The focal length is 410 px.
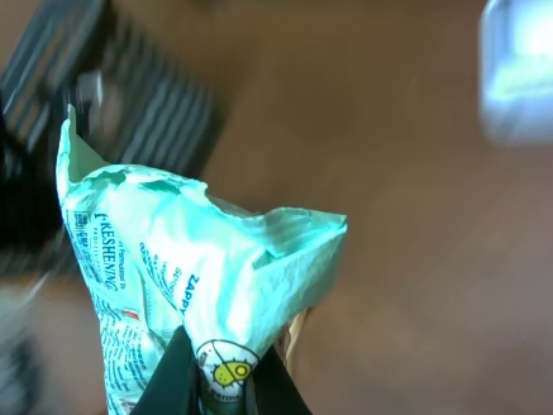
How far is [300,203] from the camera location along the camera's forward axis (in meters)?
0.536

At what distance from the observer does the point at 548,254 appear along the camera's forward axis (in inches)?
14.34

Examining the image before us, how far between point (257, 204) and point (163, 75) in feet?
0.726

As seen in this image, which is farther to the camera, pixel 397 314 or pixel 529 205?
pixel 397 314

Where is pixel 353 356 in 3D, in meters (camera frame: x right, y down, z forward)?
(0.077, 0.151, 0.430)

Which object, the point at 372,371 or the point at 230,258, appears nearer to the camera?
the point at 230,258

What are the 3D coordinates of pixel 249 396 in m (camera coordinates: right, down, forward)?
(-0.004, 0.030, 0.067)

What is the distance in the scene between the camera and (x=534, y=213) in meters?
0.380

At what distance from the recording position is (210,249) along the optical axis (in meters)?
0.084

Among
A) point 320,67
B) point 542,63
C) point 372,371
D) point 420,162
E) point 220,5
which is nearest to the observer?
point 542,63

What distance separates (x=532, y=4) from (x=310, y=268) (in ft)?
1.266

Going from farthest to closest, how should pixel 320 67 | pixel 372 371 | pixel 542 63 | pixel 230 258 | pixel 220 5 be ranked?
pixel 220 5 → pixel 320 67 → pixel 372 371 → pixel 542 63 → pixel 230 258

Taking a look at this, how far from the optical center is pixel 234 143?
0.650 meters

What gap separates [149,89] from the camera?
542 millimetres

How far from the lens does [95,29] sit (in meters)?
0.465

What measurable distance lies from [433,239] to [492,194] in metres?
0.068

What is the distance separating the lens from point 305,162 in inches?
21.73

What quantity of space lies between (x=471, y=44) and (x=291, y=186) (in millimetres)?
260

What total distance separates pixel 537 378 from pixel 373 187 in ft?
0.746

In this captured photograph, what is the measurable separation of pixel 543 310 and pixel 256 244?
1.166 ft

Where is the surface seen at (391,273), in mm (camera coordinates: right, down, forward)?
(116, 68, 435)

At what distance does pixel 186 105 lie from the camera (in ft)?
1.951

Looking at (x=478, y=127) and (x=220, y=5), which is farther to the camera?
(x=220, y=5)
